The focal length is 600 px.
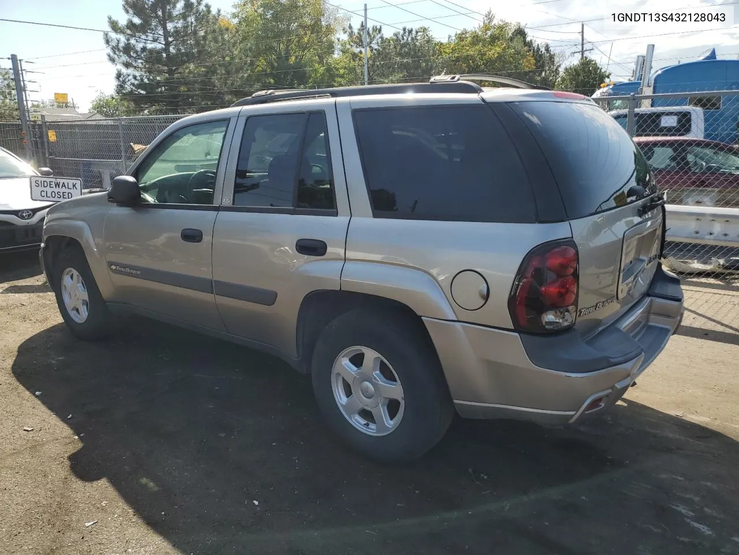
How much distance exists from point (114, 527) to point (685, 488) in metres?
2.75

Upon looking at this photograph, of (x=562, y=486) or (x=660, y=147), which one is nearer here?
(x=562, y=486)

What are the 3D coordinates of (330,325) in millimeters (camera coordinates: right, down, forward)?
(-208, 254, 3229)

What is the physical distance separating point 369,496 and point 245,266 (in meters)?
1.49

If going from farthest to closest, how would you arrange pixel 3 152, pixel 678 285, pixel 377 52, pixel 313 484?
pixel 377 52
pixel 3 152
pixel 678 285
pixel 313 484

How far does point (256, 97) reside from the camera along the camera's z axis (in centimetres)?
397

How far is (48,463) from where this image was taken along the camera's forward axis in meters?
3.30

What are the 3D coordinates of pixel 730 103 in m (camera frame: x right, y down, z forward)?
(8.01, -3.85, 13.41)

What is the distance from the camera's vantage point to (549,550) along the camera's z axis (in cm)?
256

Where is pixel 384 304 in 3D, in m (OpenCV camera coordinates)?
(0.08, 0.14, 3.06)

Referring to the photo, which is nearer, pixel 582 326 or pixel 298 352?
pixel 582 326

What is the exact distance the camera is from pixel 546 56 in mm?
54375

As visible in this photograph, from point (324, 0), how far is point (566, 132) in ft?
202

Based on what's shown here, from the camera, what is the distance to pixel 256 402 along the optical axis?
3998 millimetres

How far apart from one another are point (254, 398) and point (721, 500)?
8.94 ft

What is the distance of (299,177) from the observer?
3395 mm

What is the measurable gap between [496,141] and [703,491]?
6.55ft

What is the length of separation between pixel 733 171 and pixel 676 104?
6.40m

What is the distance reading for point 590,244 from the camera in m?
2.63

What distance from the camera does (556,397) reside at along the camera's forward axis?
8.46 feet

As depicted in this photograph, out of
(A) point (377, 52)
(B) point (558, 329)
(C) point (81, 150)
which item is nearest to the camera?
(B) point (558, 329)

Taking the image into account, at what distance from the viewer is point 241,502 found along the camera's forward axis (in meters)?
2.93

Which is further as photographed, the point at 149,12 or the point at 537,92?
the point at 149,12
